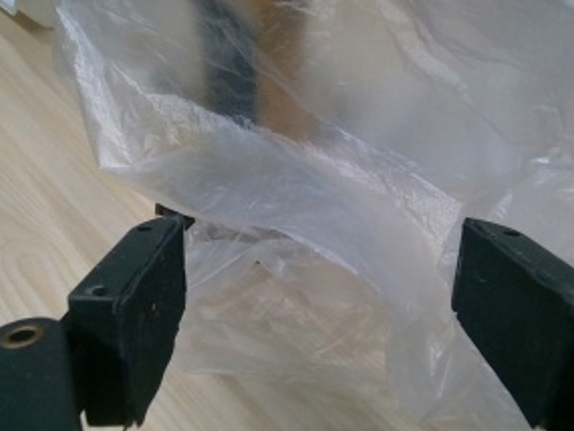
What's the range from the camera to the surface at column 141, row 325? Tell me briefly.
Looks like 7.1 centimetres.
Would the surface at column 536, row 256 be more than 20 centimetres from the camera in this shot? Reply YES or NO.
NO.
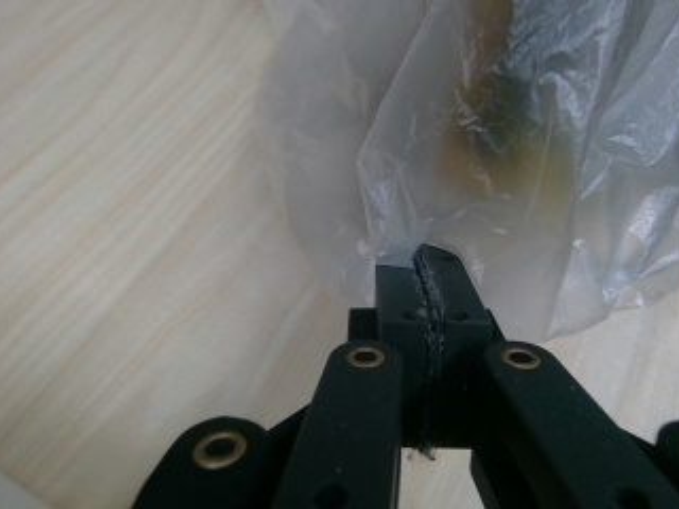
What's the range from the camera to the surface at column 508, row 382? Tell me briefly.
Looks like 6.5 centimetres.
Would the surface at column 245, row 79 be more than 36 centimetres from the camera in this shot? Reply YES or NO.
NO.
